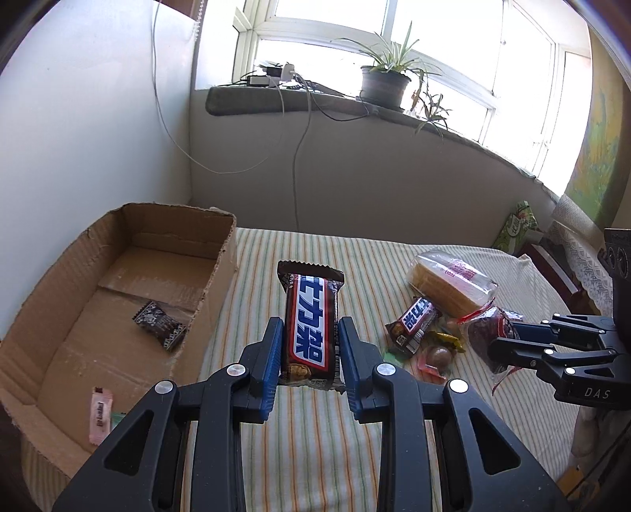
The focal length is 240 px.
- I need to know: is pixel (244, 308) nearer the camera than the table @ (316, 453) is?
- No
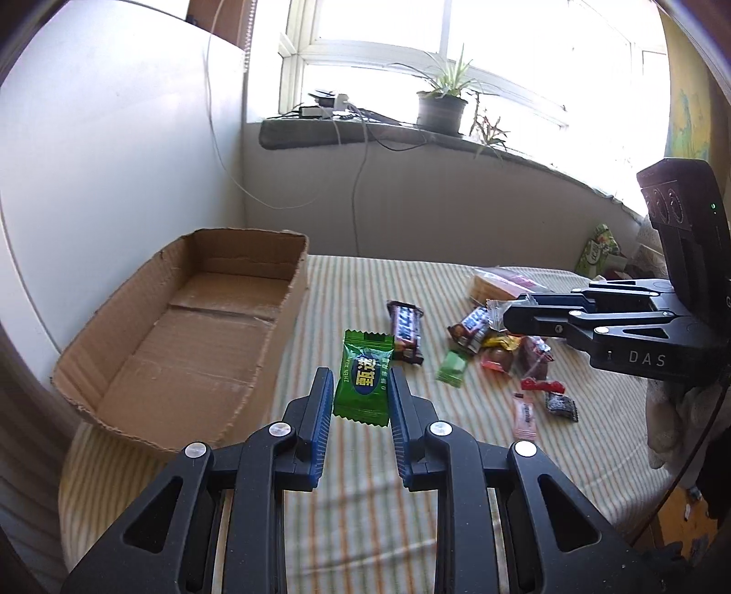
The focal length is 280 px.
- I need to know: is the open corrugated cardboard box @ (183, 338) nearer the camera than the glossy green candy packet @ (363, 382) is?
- No
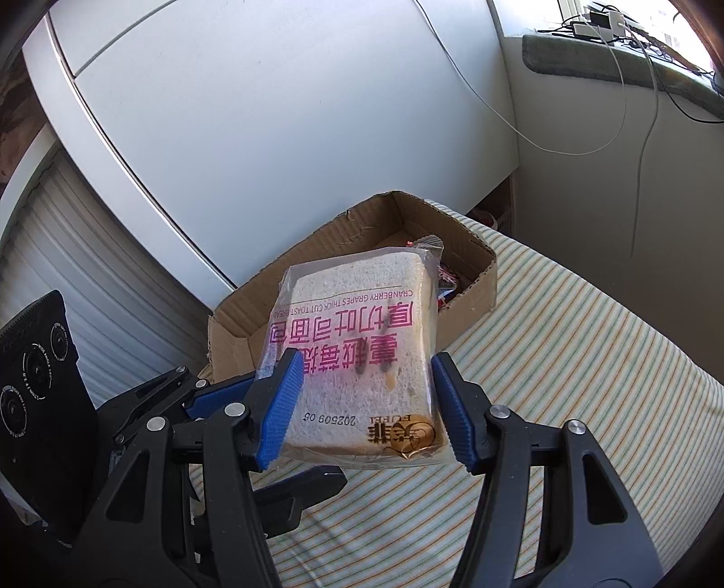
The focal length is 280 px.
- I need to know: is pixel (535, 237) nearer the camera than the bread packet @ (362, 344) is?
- No
